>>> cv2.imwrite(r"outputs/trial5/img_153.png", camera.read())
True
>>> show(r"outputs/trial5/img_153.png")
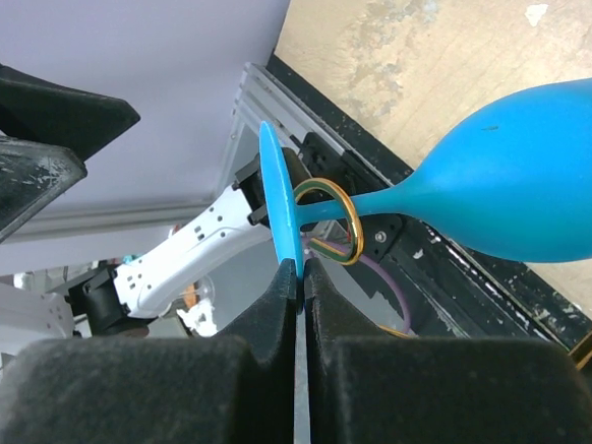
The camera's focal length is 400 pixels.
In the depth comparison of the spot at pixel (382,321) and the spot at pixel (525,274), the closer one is the spot at pixel (525,274).
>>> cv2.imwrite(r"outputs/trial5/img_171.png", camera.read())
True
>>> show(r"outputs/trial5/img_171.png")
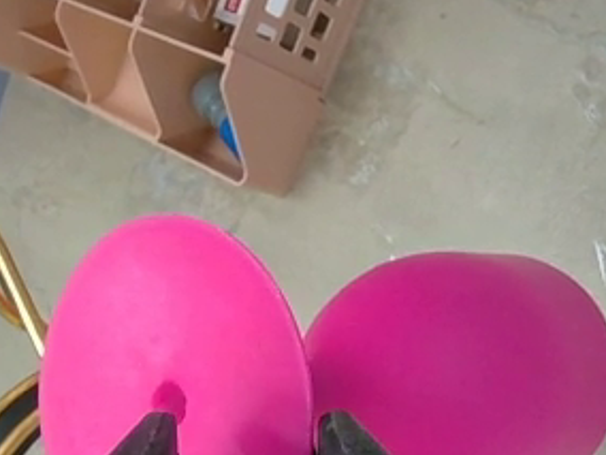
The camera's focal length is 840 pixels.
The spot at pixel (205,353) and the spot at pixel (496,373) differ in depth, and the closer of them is the spot at pixel (205,353).
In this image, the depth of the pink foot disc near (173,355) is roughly 164 millimetres.
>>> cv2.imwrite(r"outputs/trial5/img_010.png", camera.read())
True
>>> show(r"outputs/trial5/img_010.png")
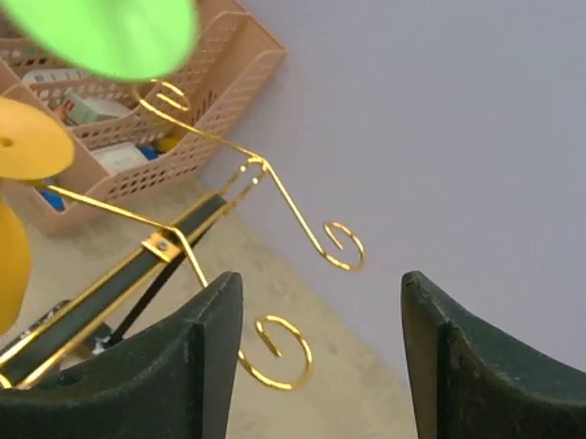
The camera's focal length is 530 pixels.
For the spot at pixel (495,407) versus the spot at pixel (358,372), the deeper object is the spot at pixel (358,372).
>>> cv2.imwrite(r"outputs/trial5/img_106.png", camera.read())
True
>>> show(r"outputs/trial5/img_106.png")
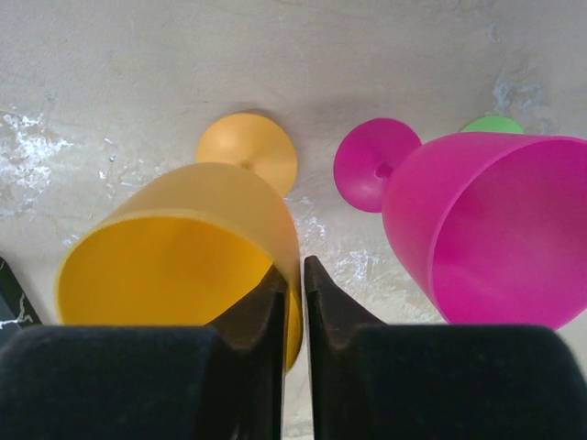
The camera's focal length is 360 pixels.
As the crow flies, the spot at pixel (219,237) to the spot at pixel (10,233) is 201 millimetres.
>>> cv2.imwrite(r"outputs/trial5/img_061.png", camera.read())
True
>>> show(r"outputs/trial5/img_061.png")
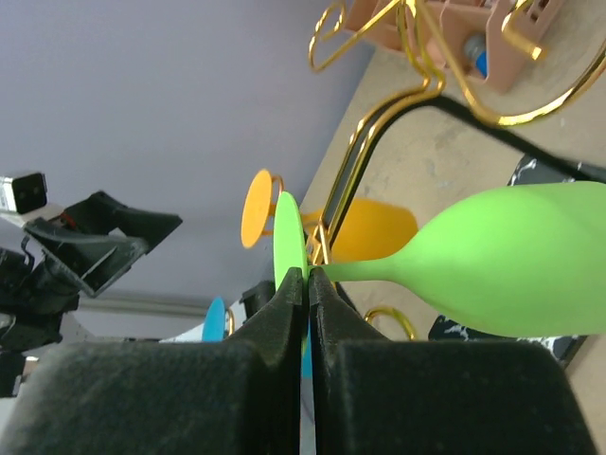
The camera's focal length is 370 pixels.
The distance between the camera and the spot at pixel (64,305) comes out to 476 millimetres.
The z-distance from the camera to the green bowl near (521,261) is 158 millimetres.
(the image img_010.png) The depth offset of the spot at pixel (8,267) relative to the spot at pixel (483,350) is 285 millimetres.
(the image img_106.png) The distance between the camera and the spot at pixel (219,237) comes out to 171 millimetres.
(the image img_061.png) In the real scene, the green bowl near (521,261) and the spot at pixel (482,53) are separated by 420 millimetres, point to point.
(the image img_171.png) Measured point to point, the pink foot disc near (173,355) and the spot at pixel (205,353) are 8 millimetres apart.
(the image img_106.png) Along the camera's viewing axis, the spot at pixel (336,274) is 314 millimetres out.
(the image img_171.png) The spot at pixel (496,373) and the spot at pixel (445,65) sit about 296 millimetres from each other.
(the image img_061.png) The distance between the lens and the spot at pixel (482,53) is 474 millimetres.
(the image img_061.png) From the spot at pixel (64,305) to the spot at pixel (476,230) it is 508 millimetres.
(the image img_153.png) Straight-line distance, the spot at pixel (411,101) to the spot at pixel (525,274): 217 millimetres.
